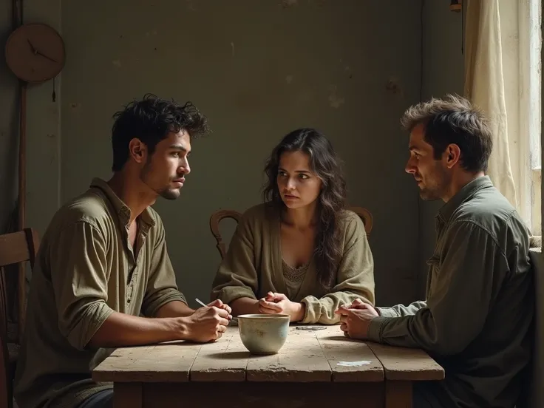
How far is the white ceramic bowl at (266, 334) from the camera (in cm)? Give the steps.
Endpoints: (239, 333), (288, 333)
Physical size ≈ 12.8 cm
Size in pixels = 288 - 239 = 49 px
Focal length ≈ 700 px
Distance = focal length × physical size / size in pixels = 700 × 12.8 / 49 = 182.9 cm
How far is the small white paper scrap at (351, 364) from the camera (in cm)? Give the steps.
Endpoints: (336, 364), (371, 363)
Physical size ≈ 8.6 cm
Size in pixels = √((371 - 336)² + (364 - 363)²) = 35 px
Distance = focal length × physical size / size in pixels = 700 × 8.6 / 35 = 172.0 cm
